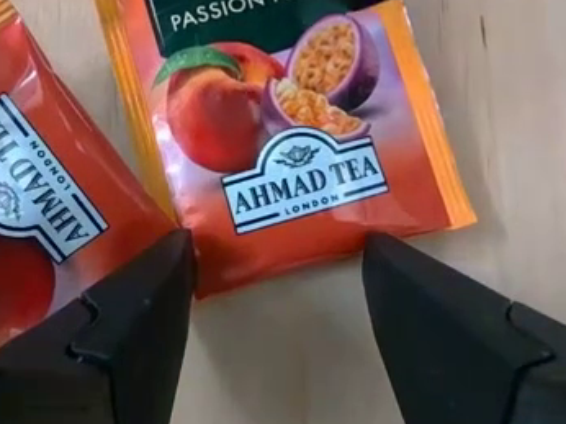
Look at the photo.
* **hand move to the orange peach-and-passion-fruit tea sachet @ (283, 115):** Left 0.1 cm / up 2.9 cm / forward 0.7 cm
